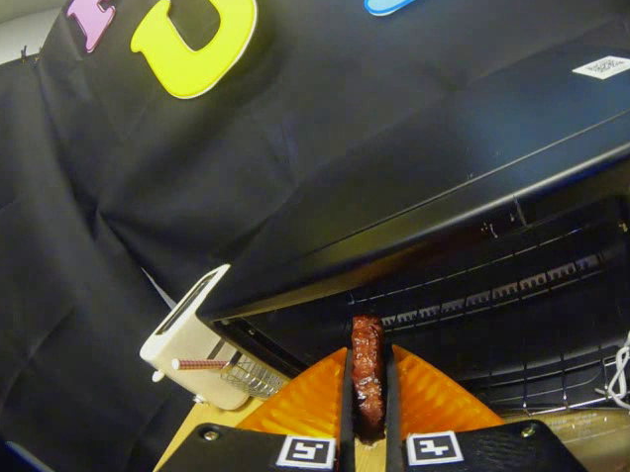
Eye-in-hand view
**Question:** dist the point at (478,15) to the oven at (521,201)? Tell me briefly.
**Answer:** Best guess: 35.8 centimeters.

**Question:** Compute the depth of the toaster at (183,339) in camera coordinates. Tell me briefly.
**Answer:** 33.2 centimeters or so.

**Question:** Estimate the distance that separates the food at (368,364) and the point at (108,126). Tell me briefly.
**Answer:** Approximately 80.0 centimeters.

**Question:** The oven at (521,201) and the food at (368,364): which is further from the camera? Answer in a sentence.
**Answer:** The more distant is the food.

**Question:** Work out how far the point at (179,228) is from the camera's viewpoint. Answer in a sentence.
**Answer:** It's about 65.5 centimeters away.

